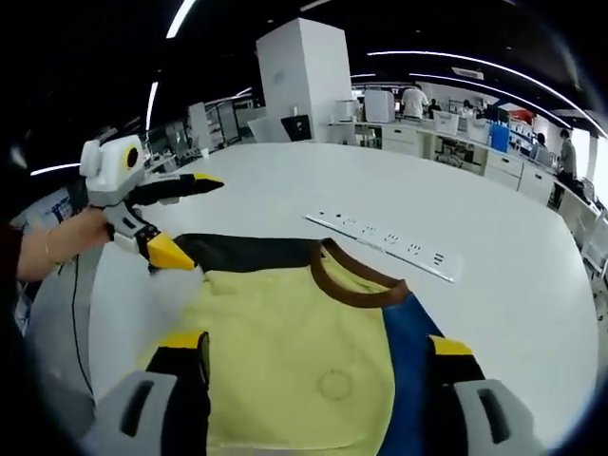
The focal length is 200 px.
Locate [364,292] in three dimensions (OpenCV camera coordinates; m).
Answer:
(0.062, 0.059, 0.235)

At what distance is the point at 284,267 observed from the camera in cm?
29.1

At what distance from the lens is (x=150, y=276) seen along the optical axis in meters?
0.31

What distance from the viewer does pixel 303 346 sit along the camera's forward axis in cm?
19.2

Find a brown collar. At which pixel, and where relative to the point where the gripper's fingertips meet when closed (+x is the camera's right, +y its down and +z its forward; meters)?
(356, 282), offset (0.044, -0.006, 0.121)

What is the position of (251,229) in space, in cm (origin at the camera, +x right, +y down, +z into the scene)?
(-12.5, -2.9, 38.9)

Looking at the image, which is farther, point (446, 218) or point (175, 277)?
point (446, 218)

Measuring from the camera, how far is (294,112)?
2.26 meters

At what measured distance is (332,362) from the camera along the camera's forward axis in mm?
174

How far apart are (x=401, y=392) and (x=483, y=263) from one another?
0.25m

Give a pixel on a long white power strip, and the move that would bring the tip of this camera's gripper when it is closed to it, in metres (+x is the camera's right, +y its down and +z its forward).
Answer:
(385,245), offset (0.103, -0.053, 0.179)

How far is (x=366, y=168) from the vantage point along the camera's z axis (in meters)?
0.60

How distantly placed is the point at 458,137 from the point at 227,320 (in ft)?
7.10

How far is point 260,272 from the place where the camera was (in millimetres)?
288

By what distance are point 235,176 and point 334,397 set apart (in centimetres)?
78.2

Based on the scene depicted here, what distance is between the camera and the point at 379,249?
30.2cm

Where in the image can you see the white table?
(513, 228)

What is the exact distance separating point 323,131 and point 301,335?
2798 mm

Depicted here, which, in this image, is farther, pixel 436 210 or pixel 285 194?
pixel 285 194

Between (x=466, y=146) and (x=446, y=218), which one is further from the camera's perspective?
(x=466, y=146)

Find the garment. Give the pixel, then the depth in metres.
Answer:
[294, 351], 0.187 metres
